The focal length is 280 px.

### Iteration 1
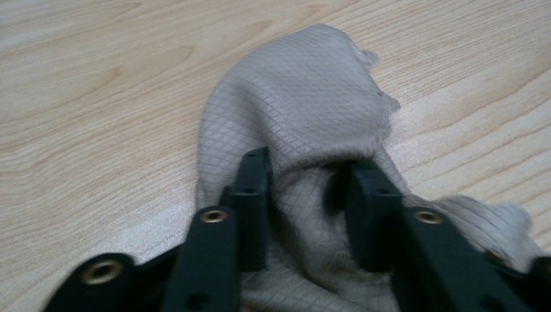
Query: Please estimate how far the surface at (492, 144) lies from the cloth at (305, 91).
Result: 8.9 cm
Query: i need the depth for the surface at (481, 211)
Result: 8.9 cm
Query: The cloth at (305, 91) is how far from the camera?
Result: 10.6 cm

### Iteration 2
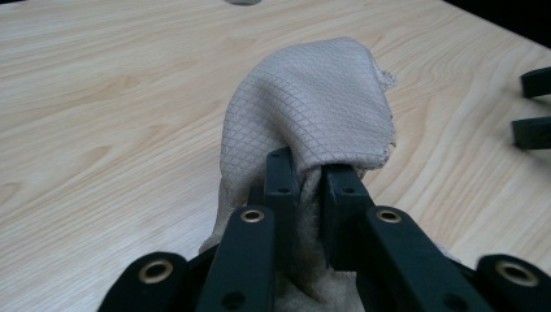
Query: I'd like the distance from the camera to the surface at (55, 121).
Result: 19.6 cm
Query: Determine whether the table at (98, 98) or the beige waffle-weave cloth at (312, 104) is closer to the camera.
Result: the beige waffle-weave cloth
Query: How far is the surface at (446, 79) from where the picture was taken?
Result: 27.2 cm
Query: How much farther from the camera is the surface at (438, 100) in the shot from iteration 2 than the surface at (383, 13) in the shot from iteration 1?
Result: 7.3 cm

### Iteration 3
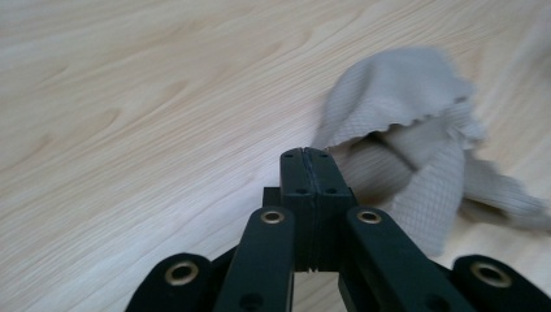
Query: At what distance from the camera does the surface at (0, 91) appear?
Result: 19.4 cm
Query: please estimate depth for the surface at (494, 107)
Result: 20.7 cm
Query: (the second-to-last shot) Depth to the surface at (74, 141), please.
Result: 18.7 cm
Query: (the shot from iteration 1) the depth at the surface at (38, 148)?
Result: 13.0 cm

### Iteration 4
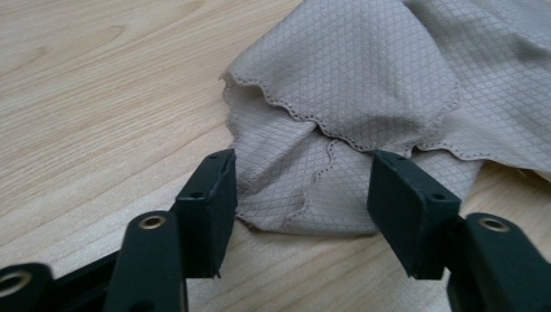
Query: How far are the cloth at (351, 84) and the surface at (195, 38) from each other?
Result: 10.2 cm
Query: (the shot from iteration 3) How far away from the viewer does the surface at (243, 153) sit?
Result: 17.6 cm
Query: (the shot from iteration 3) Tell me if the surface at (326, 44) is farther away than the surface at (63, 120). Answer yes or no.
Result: yes
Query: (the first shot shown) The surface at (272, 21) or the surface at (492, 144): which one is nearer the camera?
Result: the surface at (492, 144)
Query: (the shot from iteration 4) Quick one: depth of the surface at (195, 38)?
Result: 16.1 cm
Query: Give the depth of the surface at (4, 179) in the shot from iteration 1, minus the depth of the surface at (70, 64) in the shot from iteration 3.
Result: -9.0 cm
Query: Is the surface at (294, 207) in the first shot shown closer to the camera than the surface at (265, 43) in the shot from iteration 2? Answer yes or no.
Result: yes
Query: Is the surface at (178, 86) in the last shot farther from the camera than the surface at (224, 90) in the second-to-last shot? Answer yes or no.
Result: no
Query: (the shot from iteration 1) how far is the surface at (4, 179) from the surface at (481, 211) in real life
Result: 18.6 cm
